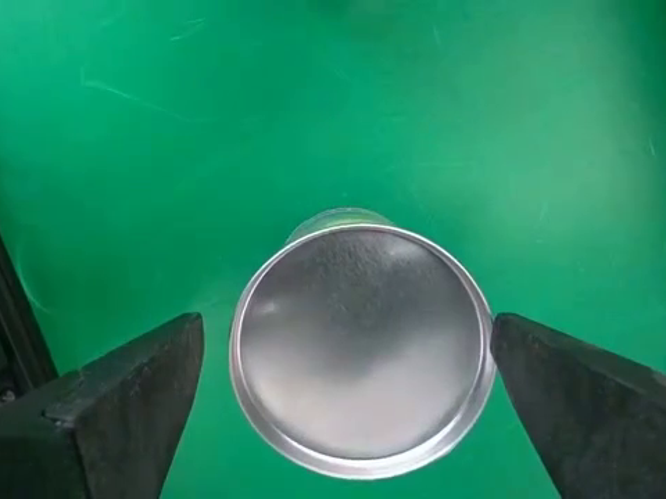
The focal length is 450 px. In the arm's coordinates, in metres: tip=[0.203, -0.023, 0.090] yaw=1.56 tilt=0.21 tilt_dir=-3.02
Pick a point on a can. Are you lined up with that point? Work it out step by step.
Can: at (364, 365)
Spot straight below the gripper: (349, 318)
Gap right in the image ≈ 0.004 m
Gap up in the image ≈ -0.013 m
Image right, in the arm's axes = (cos(yaw), sin(yaw)) = (cos(1.56), sin(1.56)) = (0.011, 1.000)
Image up, in the arm's axes = (-sin(yaw), cos(yaw)) = (-1.000, 0.011)
Move = gap right · image right + gap up · image up = 0.004 · (0.011, 1.000) + (-0.013) · (-1.000, 0.011) = (0.013, 0.004) m
New position = tip + move = (0.203, -0.023) + (0.013, 0.004) = (0.216, -0.019) m
Length of the move = √(0.013² + 0.004²) = 0.014 m
Lined up (within 0.02 m)? 0.014 < 0.02, so yes
